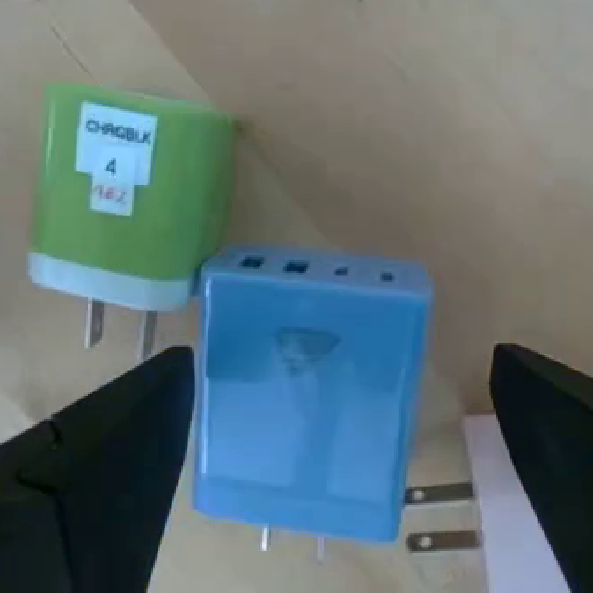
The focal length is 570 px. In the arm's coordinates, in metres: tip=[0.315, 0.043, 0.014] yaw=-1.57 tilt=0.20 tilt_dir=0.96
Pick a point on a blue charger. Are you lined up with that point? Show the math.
Blue charger: pixel (308, 391)
Where the gripper would land: (354, 373)
Offset right in the picture: about -0.008 m
Offset up in the picture: about -0.002 m
Picture right, in the arm's axes = (cos(yaw), sin(yaw)) = (cos(-1.57), sin(-1.57)) = (0.001, -1.000)
Picture up, in the arm's axes = (-sin(yaw), cos(yaw)) = (1.000, 0.001)
Move = offset right * picture right + offset up * picture up = -0.008 * (0.001, -1.000) + (-0.002) * (1.000, 0.001) = (-0.002, 0.008) m
Target = tip + move = (0.315, 0.043) + (-0.002, 0.008) = (0.313, 0.051) m
Distance to move = sqrt((-0.002)^2 + 0.008^2) = 0.008 m
Lined up (within 0.02 m)? 0.008 < 0.02, so yes
